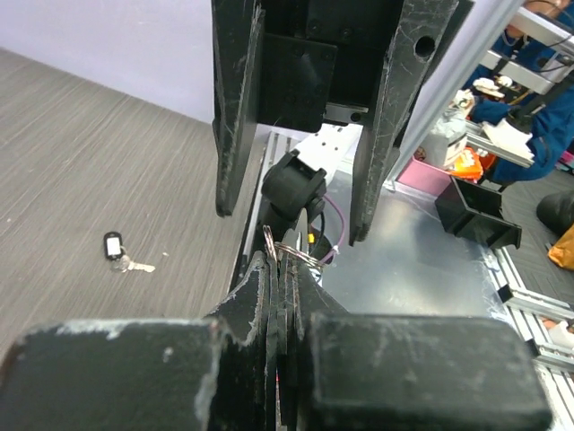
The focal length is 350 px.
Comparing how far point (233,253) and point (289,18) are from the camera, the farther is point (233,253).
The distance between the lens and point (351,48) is 16.8 cm.
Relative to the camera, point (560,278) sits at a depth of 233.3 cm.
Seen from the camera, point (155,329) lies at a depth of 3.4 cm.
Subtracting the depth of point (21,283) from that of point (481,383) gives -35.8 cm.
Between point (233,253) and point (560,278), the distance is 265.2 cm.
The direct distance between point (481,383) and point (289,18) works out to 17.5 cm.
